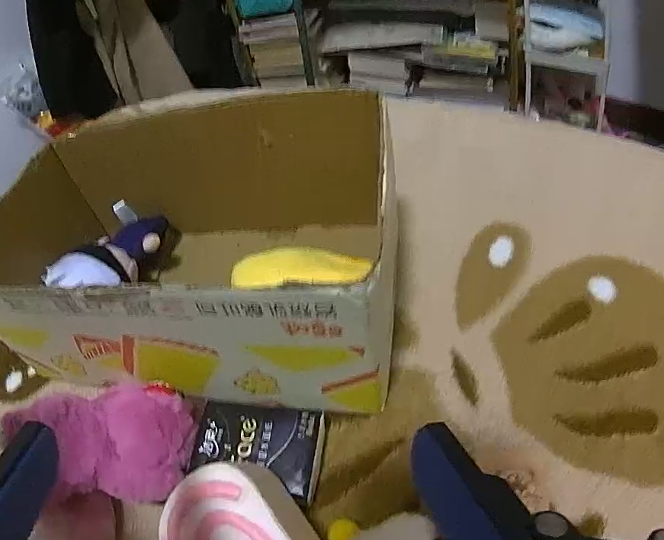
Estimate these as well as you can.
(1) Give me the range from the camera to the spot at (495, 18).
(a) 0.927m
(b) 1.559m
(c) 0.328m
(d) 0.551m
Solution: (a)
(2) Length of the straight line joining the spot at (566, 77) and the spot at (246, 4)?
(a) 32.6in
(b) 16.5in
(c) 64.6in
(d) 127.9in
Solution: (a)
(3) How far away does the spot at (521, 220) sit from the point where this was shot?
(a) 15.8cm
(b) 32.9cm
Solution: (b)
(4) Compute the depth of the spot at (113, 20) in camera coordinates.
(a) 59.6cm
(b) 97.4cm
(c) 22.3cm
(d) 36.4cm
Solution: (b)
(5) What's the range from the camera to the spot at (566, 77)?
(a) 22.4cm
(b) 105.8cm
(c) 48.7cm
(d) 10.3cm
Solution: (b)
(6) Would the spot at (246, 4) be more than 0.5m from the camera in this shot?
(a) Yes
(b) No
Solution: (a)
